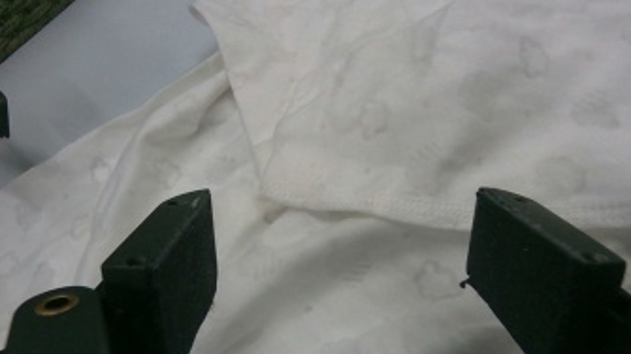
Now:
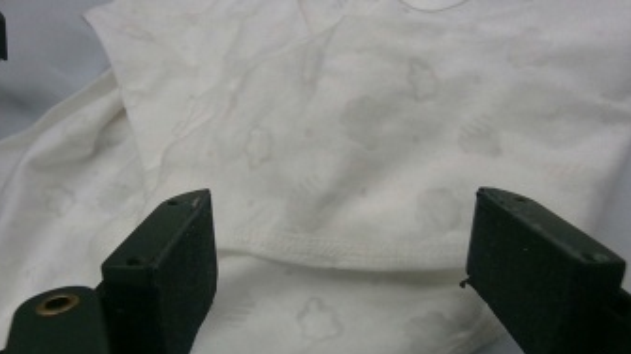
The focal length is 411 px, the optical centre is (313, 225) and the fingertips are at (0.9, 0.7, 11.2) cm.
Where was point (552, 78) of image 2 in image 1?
out of view
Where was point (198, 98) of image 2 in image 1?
[301, 80]
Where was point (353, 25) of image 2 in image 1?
[465, 5]
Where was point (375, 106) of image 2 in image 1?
[490, 80]
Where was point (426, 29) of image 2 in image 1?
[536, 9]
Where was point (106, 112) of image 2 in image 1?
[212, 92]
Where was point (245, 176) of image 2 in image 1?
[361, 145]
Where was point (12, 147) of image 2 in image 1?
[125, 125]
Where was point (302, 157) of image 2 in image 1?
[420, 126]
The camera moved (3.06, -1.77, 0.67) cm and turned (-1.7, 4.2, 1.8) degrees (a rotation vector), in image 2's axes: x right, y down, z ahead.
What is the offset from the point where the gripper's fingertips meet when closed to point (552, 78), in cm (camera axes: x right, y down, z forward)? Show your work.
In image 1: out of view, so can't triangulate
Depth ≈ 15.0 cm
Right of the camera = (x − centre x) × depth ÷ focal length = (552 − 313) × 15.0 ÷ 411 = 8.7 cm
Down from the camera = (y − centre y) × depth ÷ focal length = (78 − 225) × 15.0 ÷ 411 = -5.4 cm
Offset = (right, down, depth) − fingertips = (8.7, -5.4, 15.0) − (0.9, 0.7, 11.2) = (7.8, -6.1, 3.8) cm
Would closing now pinch that exact spot? no
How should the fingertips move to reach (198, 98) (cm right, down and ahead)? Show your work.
In image 1: (301, 80)
Lens distortion: small
Without the rotation = (301, 80) rotated by (1.7, -4.2, -1.8) degrees = (266, 66)
Parallax in x = 266 − 198 = 68 px
Pixels from centre = 266 − 313 = -47 px
Depth = (focal length × move right − pixels from centre × move ahead) ÷ parallax = (411 × 3.06 − (-47) × 0.67) ÷ 68 = (1257.66 − (-31.49)) ÷ 68 = 1289.15 ÷ 68 = 19.0 cm
Right of the camera = (x − centre x) × depth ÷ focal length = (198 − 313) × 19.0 ÷ 411 = -5.3 cm
Down from the camera = (y − centre y) × depth ÷ focal length = (98 − 225) × 19.0 ÷ 411 = -5.9 cm
Offset = (right, down, depth) − fingertips = (-5.3, -5.9, 19.0) − (0.9, 0.7, 11.2) = (-6.2, -6.6, 7.8) cm
Would closing now pinch that exact spot? no
